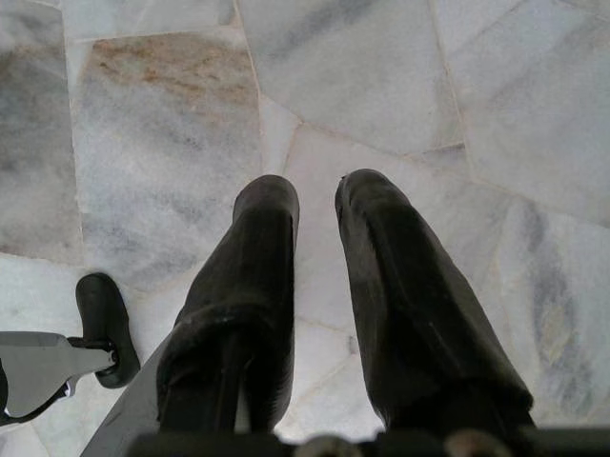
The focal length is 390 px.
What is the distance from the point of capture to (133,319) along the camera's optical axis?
25.54 inches

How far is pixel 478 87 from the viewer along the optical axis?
0.653m

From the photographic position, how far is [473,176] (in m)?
0.657

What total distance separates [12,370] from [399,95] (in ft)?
2.085

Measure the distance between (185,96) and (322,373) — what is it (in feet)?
1.721

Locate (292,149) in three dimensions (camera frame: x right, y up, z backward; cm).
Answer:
(-2.2, 12.7, -64.4)

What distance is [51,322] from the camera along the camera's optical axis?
0.647 metres

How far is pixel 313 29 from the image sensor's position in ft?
2.099

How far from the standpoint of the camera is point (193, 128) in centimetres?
64.2

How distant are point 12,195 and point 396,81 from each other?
0.676m

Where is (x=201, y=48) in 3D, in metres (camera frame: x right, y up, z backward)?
(-0.174, 0.298, -0.638)

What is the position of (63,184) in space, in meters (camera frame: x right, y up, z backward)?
(-0.408, 0.070, -0.641)

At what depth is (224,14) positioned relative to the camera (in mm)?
636

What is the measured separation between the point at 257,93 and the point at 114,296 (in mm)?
415

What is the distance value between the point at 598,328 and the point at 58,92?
1.018 m

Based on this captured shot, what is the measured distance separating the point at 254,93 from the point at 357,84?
0.577 feet

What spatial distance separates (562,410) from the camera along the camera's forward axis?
68.0cm

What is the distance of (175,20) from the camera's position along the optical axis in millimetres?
636
